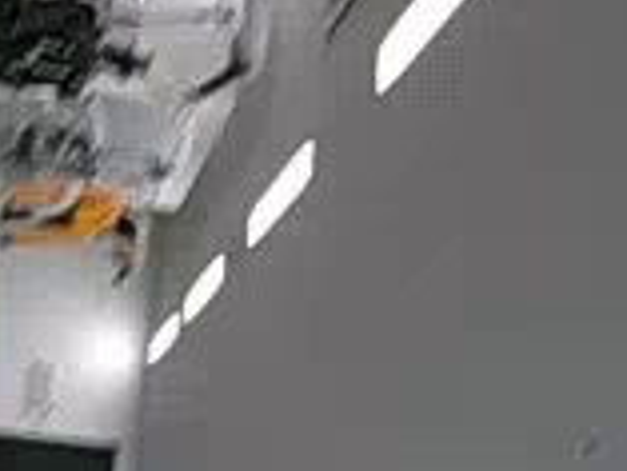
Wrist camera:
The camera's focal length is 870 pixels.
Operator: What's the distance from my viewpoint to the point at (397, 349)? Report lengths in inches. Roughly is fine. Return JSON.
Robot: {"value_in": 154}
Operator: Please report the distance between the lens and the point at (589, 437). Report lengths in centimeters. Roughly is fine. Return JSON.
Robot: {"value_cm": 257}
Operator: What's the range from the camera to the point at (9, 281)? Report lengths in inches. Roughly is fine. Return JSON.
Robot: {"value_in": 334}
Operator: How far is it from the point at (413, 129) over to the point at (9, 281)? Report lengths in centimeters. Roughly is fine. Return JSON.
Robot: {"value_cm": 566}
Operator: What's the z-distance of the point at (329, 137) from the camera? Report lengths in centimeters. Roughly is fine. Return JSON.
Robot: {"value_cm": 528}
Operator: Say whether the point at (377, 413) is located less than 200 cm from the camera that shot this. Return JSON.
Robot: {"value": false}
